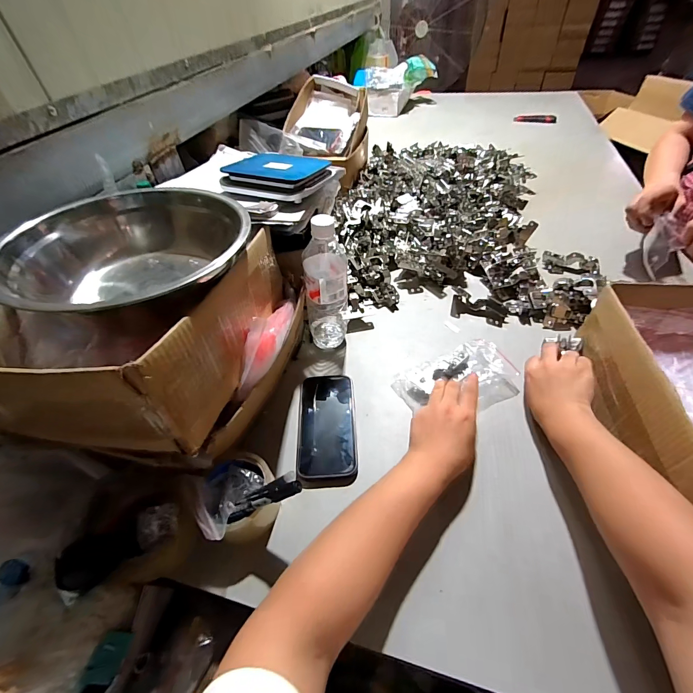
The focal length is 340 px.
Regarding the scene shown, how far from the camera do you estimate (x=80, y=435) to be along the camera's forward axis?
1.204 feet

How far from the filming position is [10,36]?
1.249ft

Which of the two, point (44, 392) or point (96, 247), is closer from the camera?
point (44, 392)

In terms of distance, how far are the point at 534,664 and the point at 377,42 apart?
2.25m

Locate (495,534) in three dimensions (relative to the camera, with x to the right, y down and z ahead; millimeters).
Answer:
(172, 217, 394)

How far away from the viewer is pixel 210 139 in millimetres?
858

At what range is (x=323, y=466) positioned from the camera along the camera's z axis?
45.2 centimetres

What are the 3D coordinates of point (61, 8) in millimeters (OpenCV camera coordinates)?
(-352, -418, 422)

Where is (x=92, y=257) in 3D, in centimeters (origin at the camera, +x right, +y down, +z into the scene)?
(-29.2, -10.2, 39.1)

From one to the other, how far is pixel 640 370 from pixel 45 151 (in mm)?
779

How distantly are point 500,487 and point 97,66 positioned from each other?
78.7cm

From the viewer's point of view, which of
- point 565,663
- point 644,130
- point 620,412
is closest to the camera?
point 565,663

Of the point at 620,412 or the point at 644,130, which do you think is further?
the point at 644,130

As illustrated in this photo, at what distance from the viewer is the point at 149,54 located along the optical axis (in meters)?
0.56

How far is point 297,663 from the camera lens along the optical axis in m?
0.26

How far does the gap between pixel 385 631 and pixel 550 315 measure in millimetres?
539

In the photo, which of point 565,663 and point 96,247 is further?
point 96,247

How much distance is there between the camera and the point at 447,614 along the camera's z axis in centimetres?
35.2

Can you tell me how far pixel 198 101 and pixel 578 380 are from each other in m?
0.81

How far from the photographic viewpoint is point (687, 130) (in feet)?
2.47

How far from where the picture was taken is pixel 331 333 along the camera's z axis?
61.7 centimetres

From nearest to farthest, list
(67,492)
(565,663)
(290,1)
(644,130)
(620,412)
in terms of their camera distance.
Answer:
(565,663) < (67,492) < (620,412) < (290,1) < (644,130)

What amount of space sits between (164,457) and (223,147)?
2.021ft
